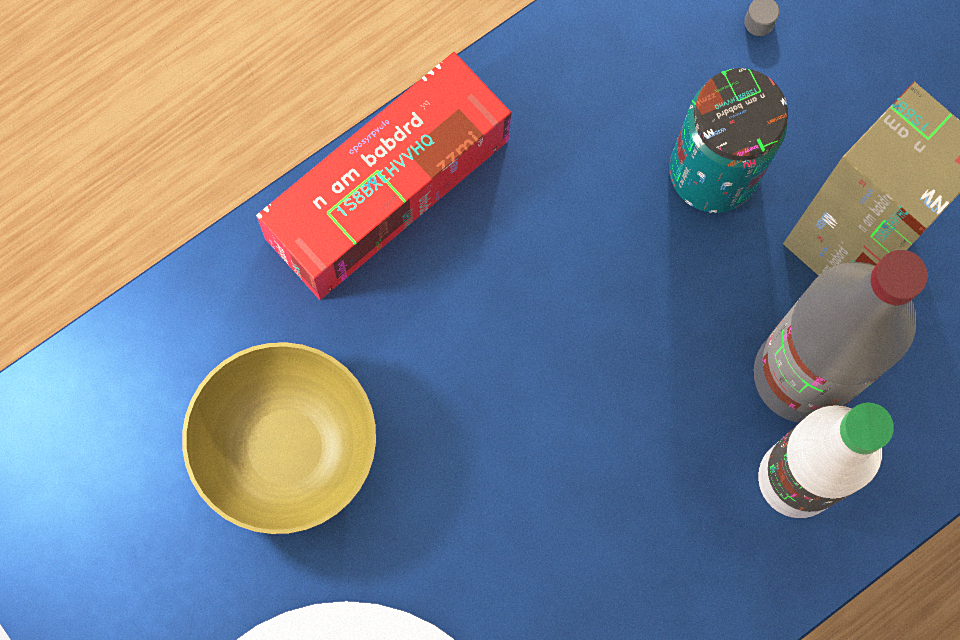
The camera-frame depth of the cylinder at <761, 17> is 139 cm.
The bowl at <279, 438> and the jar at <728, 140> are 40 cm apart.
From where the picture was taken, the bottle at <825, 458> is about 117 cm away.
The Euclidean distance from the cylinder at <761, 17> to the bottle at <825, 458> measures 40 cm.
